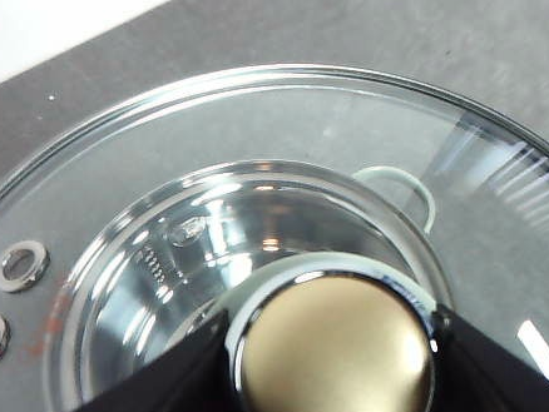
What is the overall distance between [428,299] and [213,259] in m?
0.097

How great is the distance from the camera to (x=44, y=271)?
0.195 m

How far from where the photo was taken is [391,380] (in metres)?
0.102

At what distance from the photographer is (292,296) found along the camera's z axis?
110mm

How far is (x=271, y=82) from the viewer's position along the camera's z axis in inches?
8.08

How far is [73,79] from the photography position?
65.6 cm

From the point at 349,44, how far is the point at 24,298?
1.843 ft

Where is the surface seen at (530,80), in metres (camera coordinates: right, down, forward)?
(0.294, -0.145, 0.632)

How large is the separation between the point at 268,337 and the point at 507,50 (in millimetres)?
656

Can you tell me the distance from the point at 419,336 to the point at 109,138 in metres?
0.135

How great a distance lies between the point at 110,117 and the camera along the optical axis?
200 mm

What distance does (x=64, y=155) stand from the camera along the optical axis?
0.197 metres

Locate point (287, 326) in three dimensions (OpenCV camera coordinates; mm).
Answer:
(2, 23, 107)

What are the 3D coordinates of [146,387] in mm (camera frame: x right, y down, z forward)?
(-21, 30, 95)

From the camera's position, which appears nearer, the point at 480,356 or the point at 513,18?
the point at 480,356

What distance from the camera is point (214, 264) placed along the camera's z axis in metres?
0.198

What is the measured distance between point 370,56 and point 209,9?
0.696ft

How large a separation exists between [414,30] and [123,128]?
1.861ft

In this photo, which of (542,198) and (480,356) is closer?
(480,356)

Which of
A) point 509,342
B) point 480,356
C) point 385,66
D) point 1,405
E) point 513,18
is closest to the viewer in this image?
point 480,356

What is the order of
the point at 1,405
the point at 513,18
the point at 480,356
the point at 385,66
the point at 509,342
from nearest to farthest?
the point at 480,356 → the point at 1,405 → the point at 509,342 → the point at 385,66 → the point at 513,18

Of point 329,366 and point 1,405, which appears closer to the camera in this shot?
point 329,366

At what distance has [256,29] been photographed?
69.8 cm
